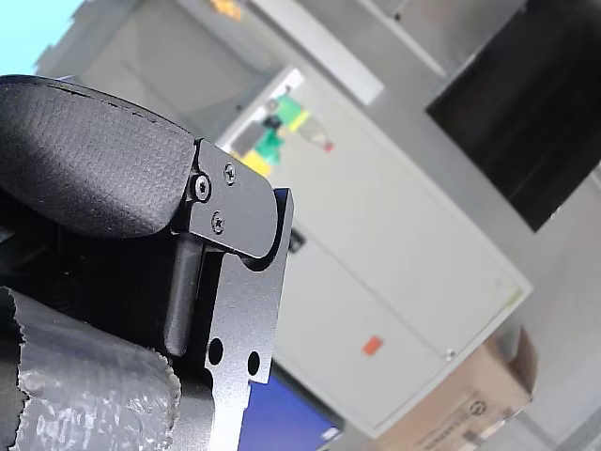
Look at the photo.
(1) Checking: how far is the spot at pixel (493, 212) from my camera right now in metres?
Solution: The spot at pixel (493, 212) sits about 2.00 m away.
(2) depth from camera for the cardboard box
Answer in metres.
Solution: Approximately 1.84 m.
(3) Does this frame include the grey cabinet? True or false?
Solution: true
